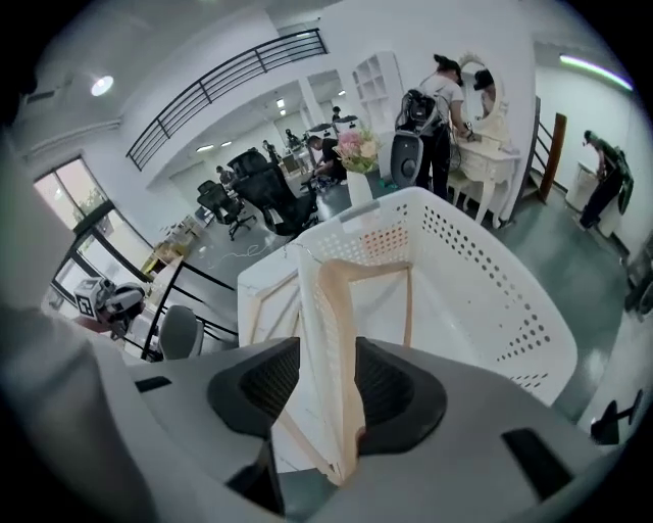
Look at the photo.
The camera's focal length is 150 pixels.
- please estimate depth for point [448, 230]
Roughly is fine. Tell me briefly.
- 22cm.
- In three-dimensional space, how far apart are point [267, 248] and point [435, 274]? Roughly is fine. Tell me briefly.
- 209cm or so.
- nearer the camera? point [435, 274] or point [411, 270]
Answer in a sentence.
- Point [435, 274] is the nearer one.
- is point [395, 326] closer than 20cm to the camera
- no
- Tell me if point [267, 248] is nearer to the camera than 400cm.
- yes
- Please report the distance between the lens and point [356, 171]. Roughly is fine. Tell me briefly.
- Around 40cm.
